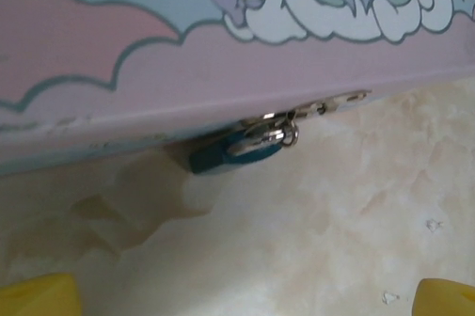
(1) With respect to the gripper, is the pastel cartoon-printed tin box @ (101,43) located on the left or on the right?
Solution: left
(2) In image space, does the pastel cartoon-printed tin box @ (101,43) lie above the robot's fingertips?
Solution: yes
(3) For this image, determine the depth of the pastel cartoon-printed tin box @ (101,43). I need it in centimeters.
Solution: 5.0 cm
